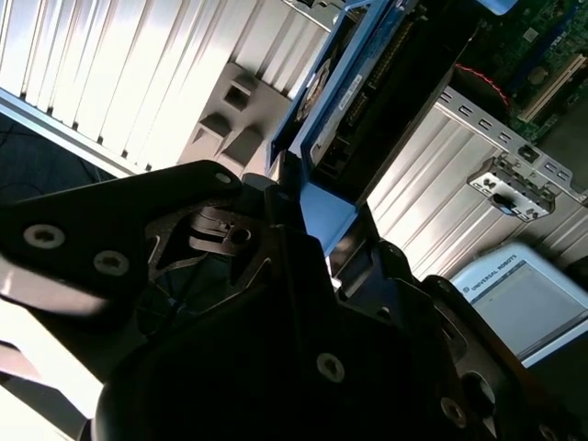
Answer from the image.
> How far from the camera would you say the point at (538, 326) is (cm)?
58.2cm
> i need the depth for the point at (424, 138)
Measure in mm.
492mm
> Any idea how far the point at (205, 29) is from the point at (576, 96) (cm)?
46.2cm
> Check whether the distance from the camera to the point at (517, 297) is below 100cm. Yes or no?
yes
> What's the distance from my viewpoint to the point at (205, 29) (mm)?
455mm
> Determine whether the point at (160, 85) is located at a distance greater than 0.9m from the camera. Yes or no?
no
